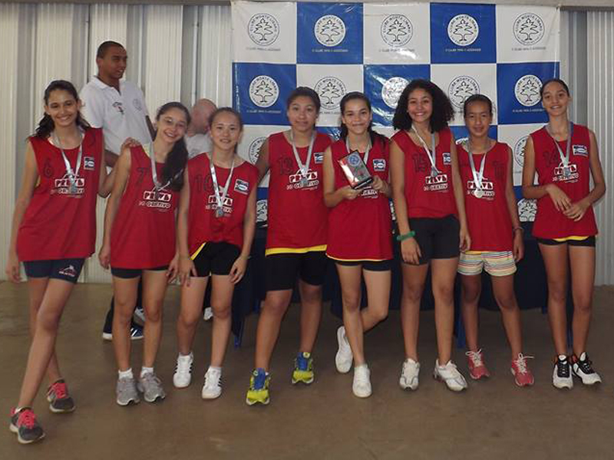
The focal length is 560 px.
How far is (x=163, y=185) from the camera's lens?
2252mm

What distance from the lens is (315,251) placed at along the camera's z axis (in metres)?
2.37

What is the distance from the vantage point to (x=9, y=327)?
3428 millimetres

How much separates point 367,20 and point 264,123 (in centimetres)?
108

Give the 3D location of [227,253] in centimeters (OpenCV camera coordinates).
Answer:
(-33, 10, 233)

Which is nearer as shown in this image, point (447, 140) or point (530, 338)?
point (447, 140)

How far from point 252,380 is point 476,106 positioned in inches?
60.3

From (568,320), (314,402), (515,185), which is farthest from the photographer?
(515,185)

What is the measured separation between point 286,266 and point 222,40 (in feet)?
9.92

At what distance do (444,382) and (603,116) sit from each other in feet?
10.7

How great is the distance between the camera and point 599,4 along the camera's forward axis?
4.44 m

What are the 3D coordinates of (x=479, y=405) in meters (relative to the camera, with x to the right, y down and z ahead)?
(0.70, 0.72, 2.28)

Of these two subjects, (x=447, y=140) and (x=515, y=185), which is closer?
(x=447, y=140)

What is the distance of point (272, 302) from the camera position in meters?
2.38

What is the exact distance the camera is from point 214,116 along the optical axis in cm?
235

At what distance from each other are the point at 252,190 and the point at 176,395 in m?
0.93

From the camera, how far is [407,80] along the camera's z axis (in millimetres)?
4207

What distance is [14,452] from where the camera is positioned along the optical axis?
6.18 feet

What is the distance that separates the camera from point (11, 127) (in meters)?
4.82

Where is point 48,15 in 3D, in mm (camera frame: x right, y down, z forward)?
(-2190, -1819, 4750)

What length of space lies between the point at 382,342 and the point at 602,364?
112cm

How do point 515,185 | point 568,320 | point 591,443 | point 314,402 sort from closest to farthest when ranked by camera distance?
1. point 591,443
2. point 314,402
3. point 568,320
4. point 515,185

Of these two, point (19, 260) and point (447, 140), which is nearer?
point (19, 260)
